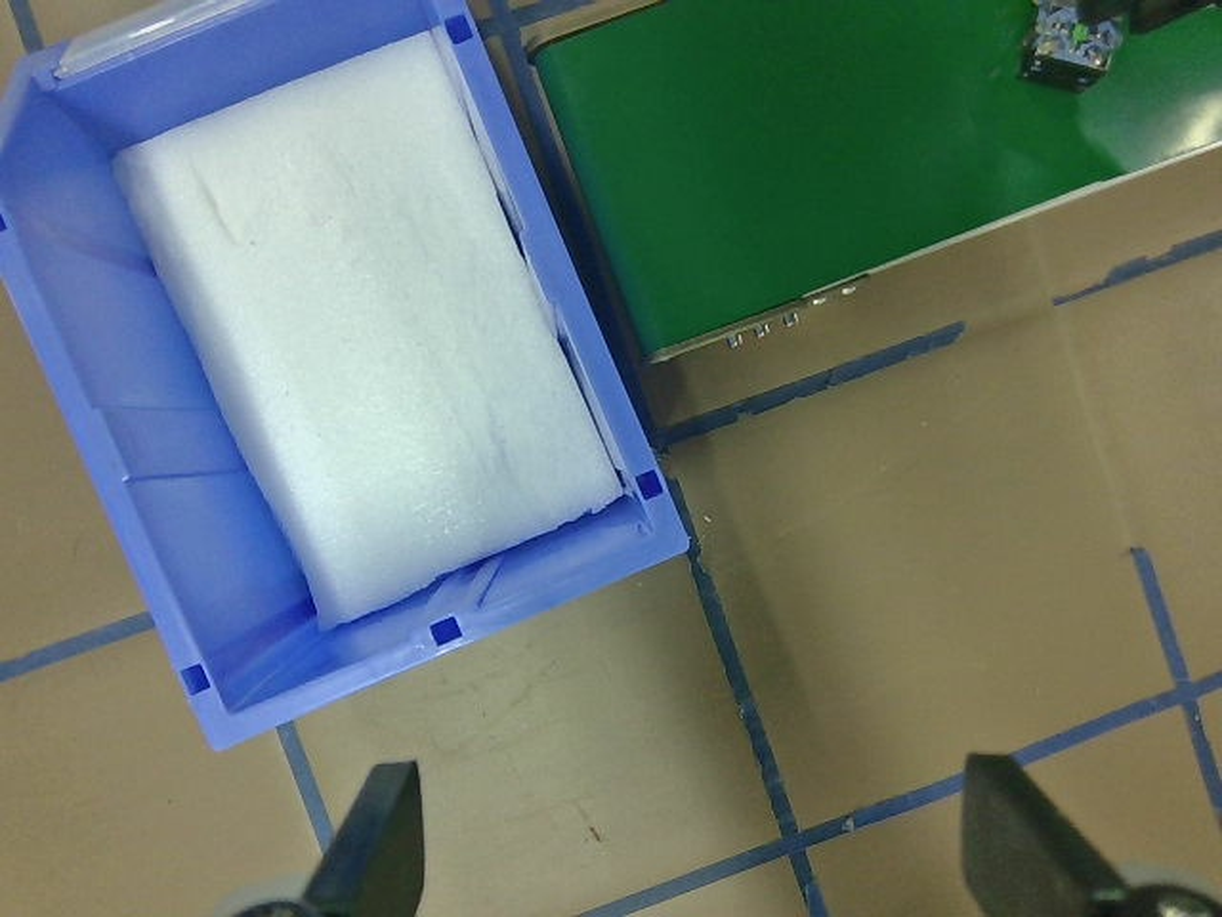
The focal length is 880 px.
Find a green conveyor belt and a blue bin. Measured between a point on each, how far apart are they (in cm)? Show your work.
Green conveyor belt: at (770, 148), depth ≈ 40.7 cm
Blue bin: at (218, 574), depth ≈ 37.5 cm
Offset across the image ≈ 30.7 cm
Depth offset = 40.7 - 37.5 = 3.2 cm
Straight-line distance = √(offset across the image² + depth offset²) = √(30.7² + 3.2²) = 30.9 cm
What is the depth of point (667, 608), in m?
0.48
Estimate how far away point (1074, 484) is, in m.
0.49
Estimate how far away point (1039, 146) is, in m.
0.41
